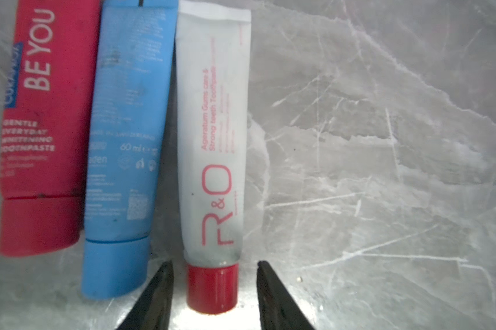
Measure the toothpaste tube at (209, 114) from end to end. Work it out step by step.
True size: about 15.9 cm
Edge pixels: (202, 312), (214, 4)
Size in the image = sqrt((214 - 202)^2 + (312 - 4)^2) = 308 px
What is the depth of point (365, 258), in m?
0.129
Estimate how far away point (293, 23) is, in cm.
13.6
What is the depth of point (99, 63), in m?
0.101
